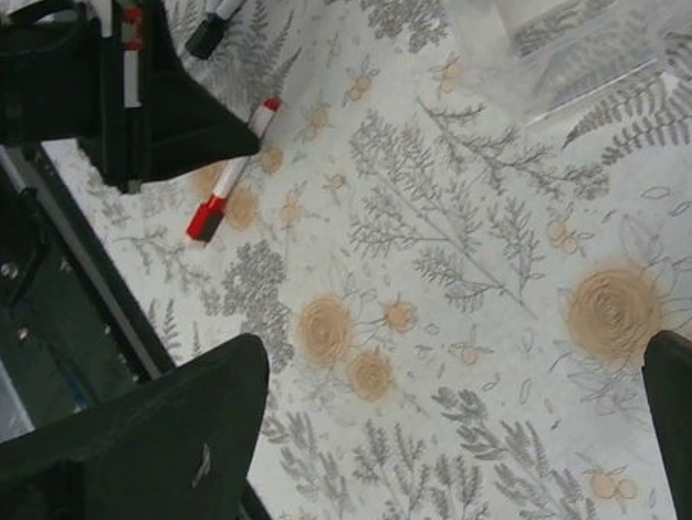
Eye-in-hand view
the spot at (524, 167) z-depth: 0.319 m
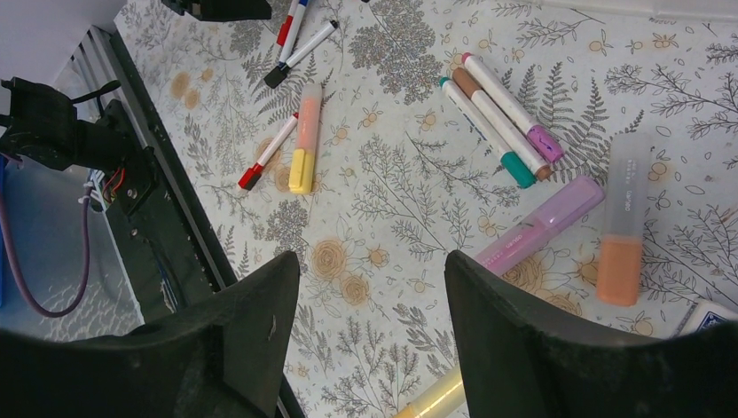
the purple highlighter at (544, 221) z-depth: 0.275 m
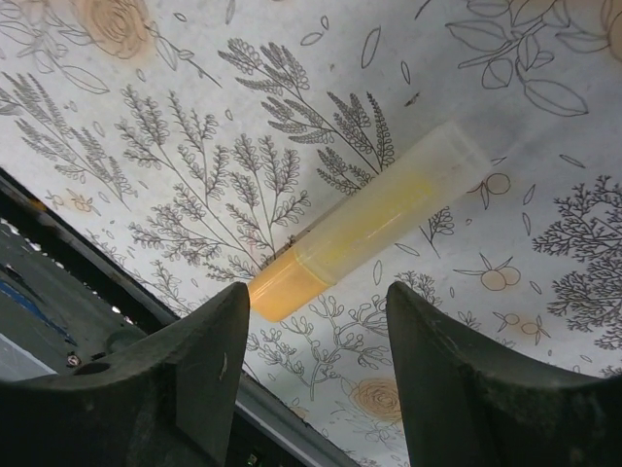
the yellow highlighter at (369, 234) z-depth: 0.155 m
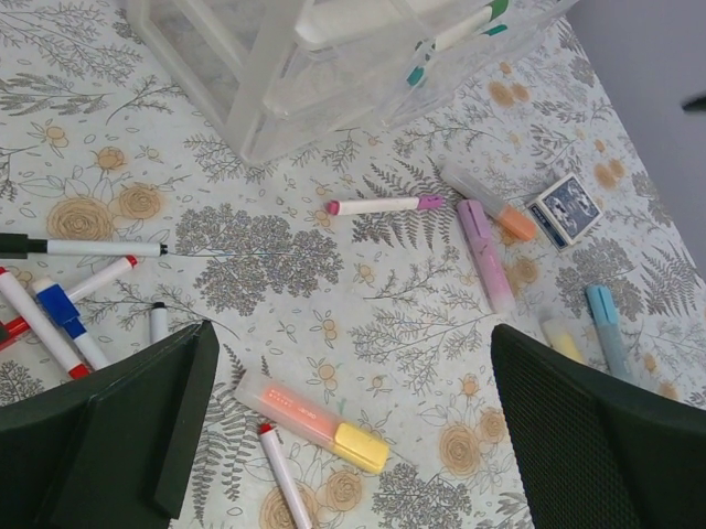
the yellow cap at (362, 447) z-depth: 0.325 m
